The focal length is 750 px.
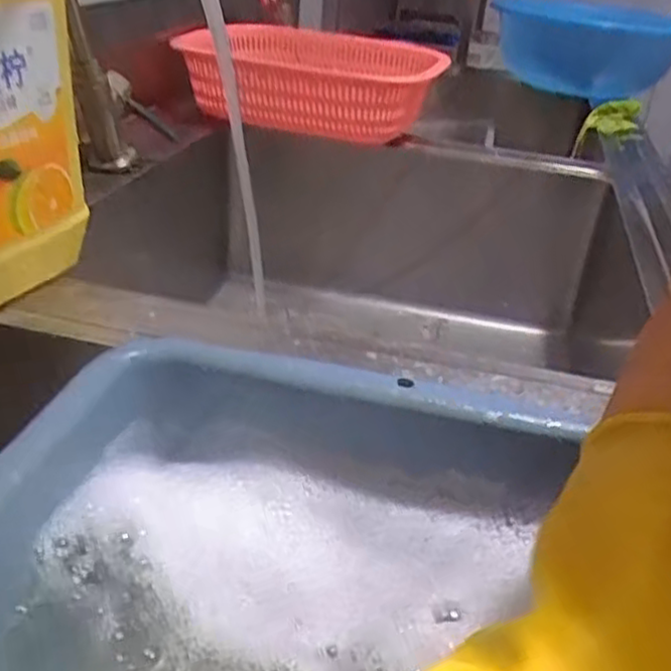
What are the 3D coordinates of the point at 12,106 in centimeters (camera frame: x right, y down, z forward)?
(-20.5, -14.6, 47.9)

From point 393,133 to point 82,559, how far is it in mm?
762

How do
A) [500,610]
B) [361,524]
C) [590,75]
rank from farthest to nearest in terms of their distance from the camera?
[590,75] > [361,524] > [500,610]

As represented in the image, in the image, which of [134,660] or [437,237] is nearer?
[134,660]

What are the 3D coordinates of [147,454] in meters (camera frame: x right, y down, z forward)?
(-0.115, 0.073, 0.460)

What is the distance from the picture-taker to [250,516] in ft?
1.39

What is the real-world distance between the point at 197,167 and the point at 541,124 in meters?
0.90

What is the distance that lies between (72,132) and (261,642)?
37.8cm

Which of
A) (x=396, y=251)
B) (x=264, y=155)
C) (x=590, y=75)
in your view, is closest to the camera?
(x=264, y=155)

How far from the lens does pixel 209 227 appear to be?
1035mm

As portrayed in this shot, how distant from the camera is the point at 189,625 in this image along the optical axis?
35.0 cm

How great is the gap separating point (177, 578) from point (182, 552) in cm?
1.6

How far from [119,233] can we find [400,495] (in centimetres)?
56.3

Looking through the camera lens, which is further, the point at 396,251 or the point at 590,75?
the point at 590,75

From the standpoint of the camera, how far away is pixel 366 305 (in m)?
0.98

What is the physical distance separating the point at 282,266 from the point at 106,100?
405 mm

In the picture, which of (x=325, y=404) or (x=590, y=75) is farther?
(x=590, y=75)

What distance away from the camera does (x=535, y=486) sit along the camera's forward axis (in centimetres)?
43.8

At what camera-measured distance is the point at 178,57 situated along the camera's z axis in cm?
108.9

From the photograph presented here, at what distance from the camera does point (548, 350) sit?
3.263ft

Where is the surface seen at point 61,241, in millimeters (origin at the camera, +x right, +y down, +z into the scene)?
(-199, -69, 546)

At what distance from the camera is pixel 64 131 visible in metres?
0.53

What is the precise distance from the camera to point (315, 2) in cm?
271.5
